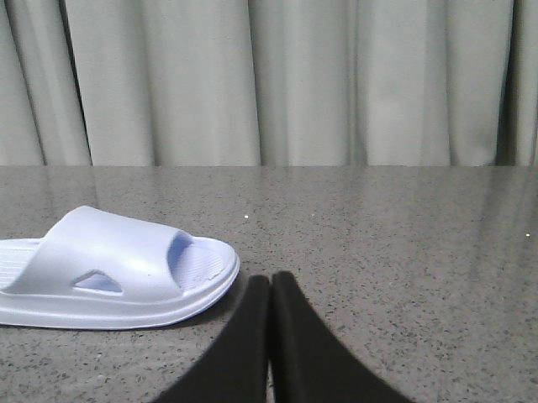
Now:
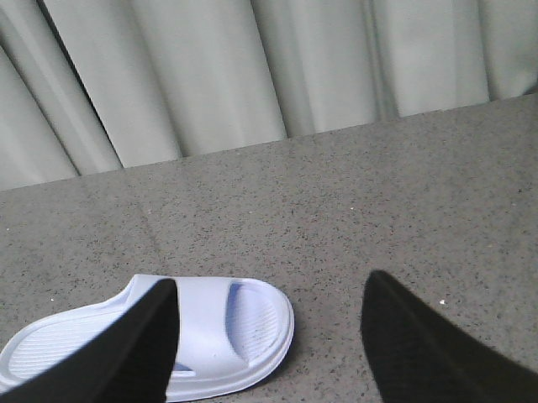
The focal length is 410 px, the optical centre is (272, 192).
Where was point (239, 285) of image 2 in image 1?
[188, 243]
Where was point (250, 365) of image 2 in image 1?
[184, 294]
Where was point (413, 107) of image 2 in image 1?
[381, 160]
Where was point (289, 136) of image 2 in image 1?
[263, 164]
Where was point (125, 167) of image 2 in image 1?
[94, 165]
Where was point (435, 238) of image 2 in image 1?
[389, 241]
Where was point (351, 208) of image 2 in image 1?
[313, 214]
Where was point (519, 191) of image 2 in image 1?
[471, 220]
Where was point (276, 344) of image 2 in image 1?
[217, 278]
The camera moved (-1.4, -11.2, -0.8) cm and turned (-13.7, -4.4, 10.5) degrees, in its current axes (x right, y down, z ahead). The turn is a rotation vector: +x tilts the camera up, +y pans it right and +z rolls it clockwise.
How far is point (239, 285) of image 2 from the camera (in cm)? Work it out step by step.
Match in image 1: (188, 243)
Lens distortion: small
With the camera's turn undone = (188, 243) rotated by (13.7, 4.4, -10.5) degrees = (222, 156)
Shift in y = 156 - 285 = -129 px
Pixels from centre = 156 - 192 = -36 px
Depth = (focal length * move down - pixels from centre * move ahead) / shift = (410 * (-11.2) - (-36) * (-0.8)) / (-129) = (-4592 - 28.8) / (-129) = -4620.8 / (-129) = 35.8 cm
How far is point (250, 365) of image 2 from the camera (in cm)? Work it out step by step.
Match in image 1: (184, 294)
Lens distortion: small
With the camera's turn undone = (184, 294) rotated by (13.7, 4.4, -10.5) degrees = (229, 205)
Shift in y = 205 - 365 = -160 px
Pixels from centre = 205 - 192 = 13 px
Depth = (focal length * move down - pixels from centre * move ahead) / shift = (410 * (-11.2) - 13 * (-0.8)) / (-160) = (-4592 - (-10.4)) / (-160) = -4581.6 / (-160) = 28.6 cm
